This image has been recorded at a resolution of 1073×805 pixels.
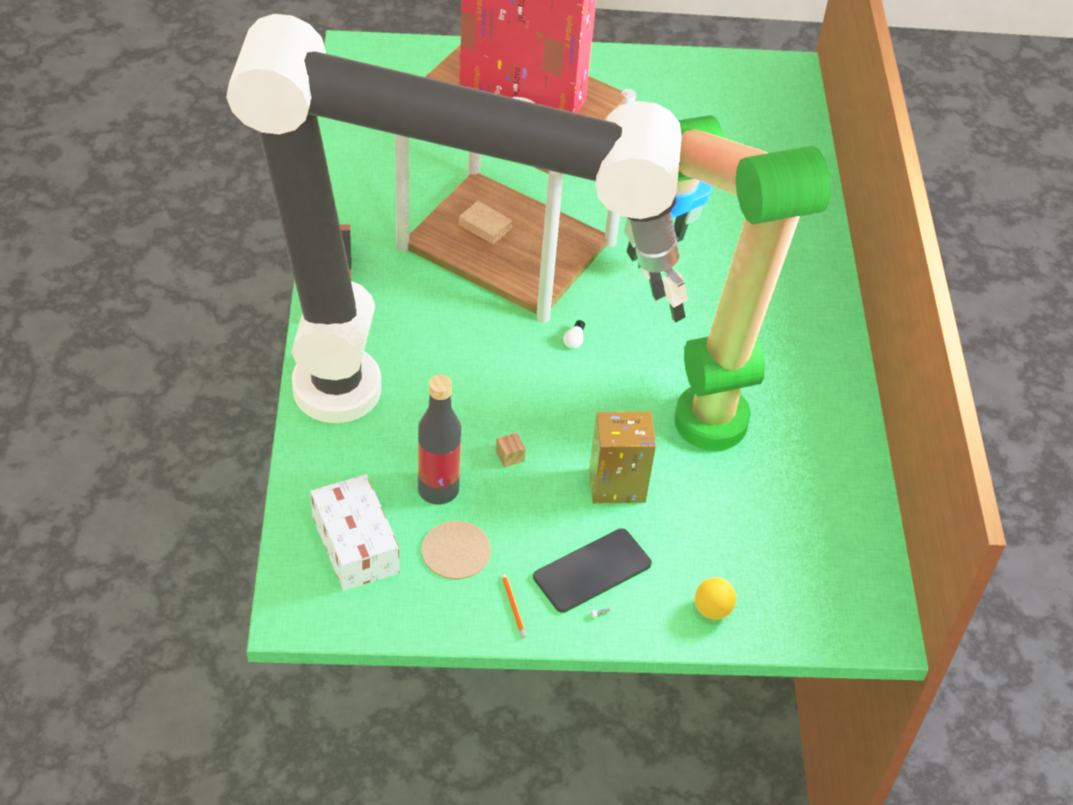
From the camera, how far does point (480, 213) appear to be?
270.8cm

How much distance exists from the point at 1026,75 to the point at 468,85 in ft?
7.696

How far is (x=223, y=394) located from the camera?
11.414 feet

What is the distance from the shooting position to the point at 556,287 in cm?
263.7

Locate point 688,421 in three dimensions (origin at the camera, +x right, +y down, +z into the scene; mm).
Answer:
(225, 28, 2448)

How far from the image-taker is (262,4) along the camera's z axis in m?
4.343

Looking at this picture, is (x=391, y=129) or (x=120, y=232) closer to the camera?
(x=391, y=129)

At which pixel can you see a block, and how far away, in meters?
(511,450), 2.397 meters

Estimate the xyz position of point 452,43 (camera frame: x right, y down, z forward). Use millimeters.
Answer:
(-154, -662, 3050)

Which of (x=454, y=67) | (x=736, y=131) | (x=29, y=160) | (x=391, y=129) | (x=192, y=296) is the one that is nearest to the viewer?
(x=391, y=129)

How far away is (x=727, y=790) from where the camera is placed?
295.2 cm

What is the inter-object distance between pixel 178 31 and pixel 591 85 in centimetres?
207.0

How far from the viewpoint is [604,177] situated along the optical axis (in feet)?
6.706

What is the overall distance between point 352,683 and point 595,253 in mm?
944

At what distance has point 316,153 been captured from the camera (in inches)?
83.21

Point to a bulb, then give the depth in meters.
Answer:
(574,334), 2.555 meters

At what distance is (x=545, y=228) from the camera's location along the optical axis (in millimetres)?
2458

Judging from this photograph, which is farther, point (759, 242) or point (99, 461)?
point (99, 461)

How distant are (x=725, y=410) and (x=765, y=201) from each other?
1.566 feet
